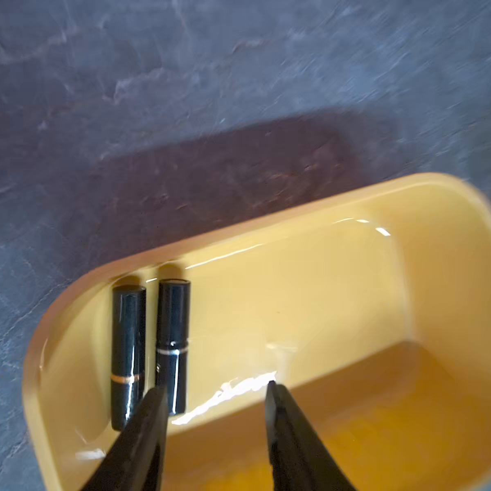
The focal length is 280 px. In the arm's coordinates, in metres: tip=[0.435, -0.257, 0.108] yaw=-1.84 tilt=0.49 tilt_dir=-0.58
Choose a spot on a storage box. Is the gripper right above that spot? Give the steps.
Storage box: at (464, 263)
Spot straight below the gripper: (194, 324)
Error right in the image: about 0.158 m
Error up in the image: about 0.039 m
Image right, in the arm's axes = (cos(yaw), sin(yaw)) = (cos(-1.84), sin(-1.84)) = (-0.266, -0.964)
Image up, in the arm's axes = (-sin(yaw), cos(yaw)) = (0.964, -0.266)
Move = error right * image right + error up * image up = 0.158 * (-0.266, -0.964) + 0.039 * (0.964, -0.266) = (-0.004, -0.163) m
Goal = tip + move = (0.435, -0.257) + (-0.004, -0.163) = (0.431, -0.420) m
Distance to move = sqrt((-0.004)^2 + (-0.163)^2) = 0.163 m
Lined up (within 0.02 m)? 0.163 >= 0.02, so no
